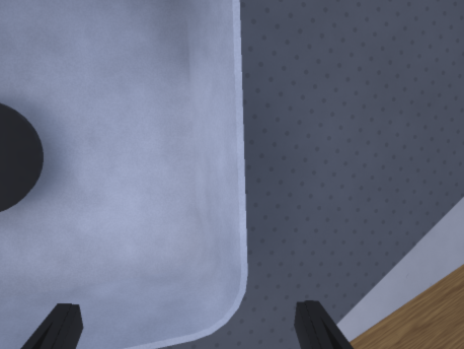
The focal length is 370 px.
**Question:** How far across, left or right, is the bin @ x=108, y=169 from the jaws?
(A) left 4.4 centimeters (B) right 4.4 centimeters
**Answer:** A

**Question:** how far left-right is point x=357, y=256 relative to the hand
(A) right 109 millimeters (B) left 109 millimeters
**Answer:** A

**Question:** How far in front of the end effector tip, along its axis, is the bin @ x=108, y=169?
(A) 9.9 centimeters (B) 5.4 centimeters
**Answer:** A

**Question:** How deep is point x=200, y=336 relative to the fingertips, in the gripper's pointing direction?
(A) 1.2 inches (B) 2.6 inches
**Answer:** A

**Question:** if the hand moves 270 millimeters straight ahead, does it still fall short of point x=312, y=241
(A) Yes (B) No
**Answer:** B

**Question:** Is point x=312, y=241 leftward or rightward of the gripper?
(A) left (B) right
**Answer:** B

